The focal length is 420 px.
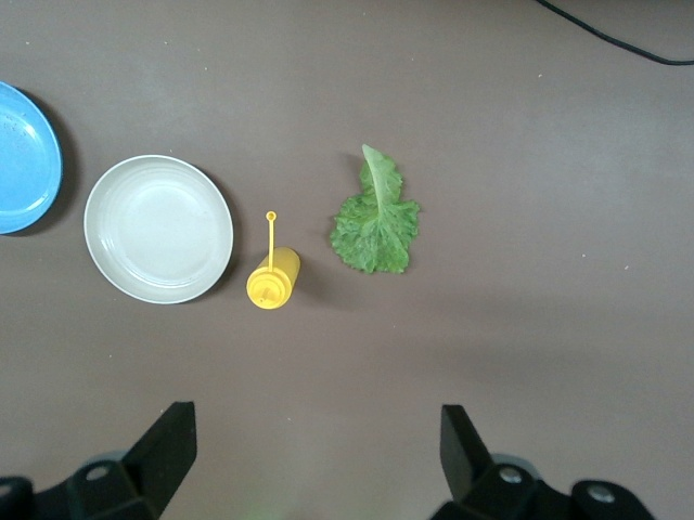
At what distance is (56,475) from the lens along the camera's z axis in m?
0.648

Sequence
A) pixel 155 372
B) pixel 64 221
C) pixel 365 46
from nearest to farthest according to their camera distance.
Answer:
pixel 365 46, pixel 64 221, pixel 155 372

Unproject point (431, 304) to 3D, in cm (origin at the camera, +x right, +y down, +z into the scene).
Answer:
(11.6, 6.2, 59.8)

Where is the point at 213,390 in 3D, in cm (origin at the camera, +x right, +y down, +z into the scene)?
(-20.3, 19.2, 62.3)

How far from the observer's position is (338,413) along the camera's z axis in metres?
0.629

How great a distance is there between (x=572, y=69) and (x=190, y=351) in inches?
25.56

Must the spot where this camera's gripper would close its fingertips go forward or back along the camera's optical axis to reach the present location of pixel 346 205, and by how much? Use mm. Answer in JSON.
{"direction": "forward", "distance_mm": 405}

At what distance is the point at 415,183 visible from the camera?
0.567 meters

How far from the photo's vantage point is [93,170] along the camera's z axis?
0.562 meters

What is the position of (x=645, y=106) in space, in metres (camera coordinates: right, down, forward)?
(0.391, -0.205, 0.548)

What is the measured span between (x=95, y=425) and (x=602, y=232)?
0.794 meters

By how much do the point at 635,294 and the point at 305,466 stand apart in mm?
552

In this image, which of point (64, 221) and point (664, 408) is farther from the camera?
point (664, 408)

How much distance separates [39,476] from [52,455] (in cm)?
4.2

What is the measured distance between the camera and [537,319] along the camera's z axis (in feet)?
1.973

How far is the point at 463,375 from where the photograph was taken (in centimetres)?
61.7

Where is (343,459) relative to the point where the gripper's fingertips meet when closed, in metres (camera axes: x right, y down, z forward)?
(0.001, 0.246, 0.480)

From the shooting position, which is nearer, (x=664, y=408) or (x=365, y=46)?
(x=365, y=46)

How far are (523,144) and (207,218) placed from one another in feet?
1.430

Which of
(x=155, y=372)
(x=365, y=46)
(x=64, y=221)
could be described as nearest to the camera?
(x=365, y=46)

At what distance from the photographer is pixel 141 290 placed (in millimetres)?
577

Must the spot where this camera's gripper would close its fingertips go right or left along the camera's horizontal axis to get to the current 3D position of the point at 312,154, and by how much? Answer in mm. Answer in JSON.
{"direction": "left", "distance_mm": 38}

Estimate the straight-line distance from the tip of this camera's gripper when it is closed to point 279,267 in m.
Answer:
0.309

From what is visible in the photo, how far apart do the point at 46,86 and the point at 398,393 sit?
25.13 inches

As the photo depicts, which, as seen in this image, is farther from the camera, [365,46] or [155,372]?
[155,372]

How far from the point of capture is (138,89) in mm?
543

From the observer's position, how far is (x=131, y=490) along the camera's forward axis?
0.344ft
